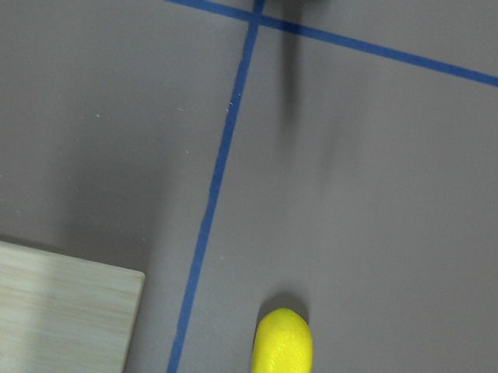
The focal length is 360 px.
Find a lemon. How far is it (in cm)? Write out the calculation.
Position in the image: (282, 342)
Endpoints: (254, 340), (311, 340)
Size in pixels = 311 - 254 = 57 px
Real size: about 5.3 cm
Depth = focal length * real size / size in pixels = 360 * 5.3 / 57 = 33.5 cm
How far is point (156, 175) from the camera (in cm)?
35.2
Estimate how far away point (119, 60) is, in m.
0.348
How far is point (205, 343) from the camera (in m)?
0.356
